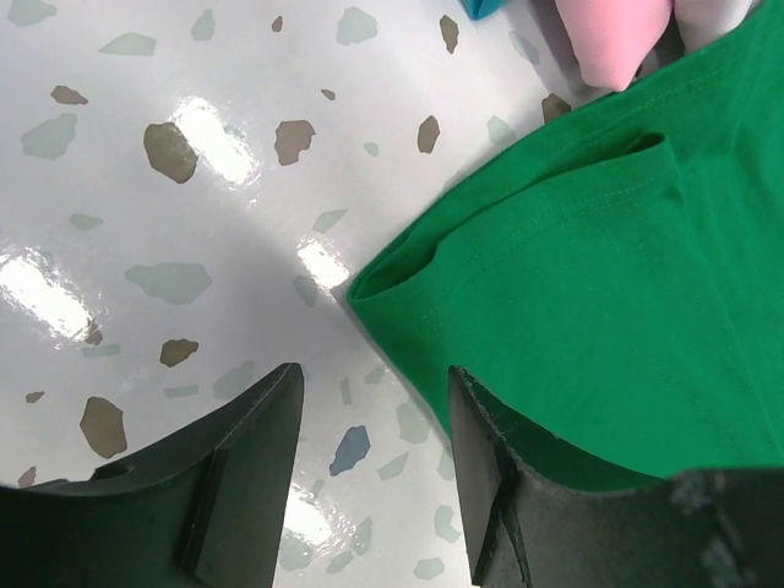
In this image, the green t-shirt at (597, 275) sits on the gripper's right.
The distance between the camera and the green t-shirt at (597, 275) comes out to 8.3 inches.
